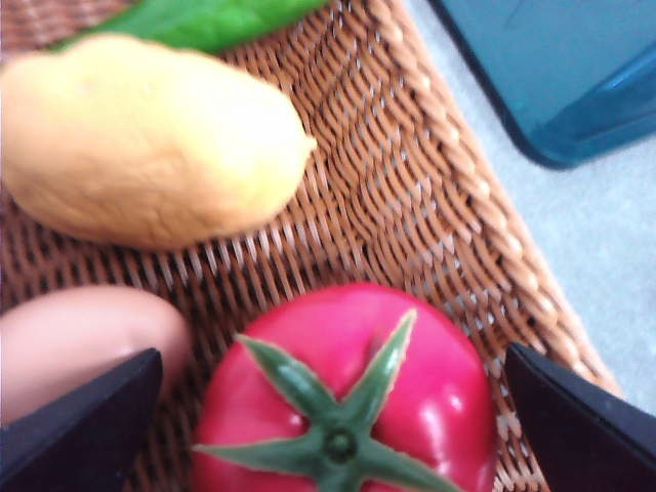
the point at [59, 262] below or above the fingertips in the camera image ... above
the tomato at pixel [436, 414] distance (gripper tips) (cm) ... 3
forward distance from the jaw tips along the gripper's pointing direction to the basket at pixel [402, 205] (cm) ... 6
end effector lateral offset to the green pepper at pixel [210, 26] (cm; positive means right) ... -5
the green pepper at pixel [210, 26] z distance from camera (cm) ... 17
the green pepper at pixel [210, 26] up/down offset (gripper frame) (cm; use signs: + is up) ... 9
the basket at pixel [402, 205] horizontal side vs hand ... right
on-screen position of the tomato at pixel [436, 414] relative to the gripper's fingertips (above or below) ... below
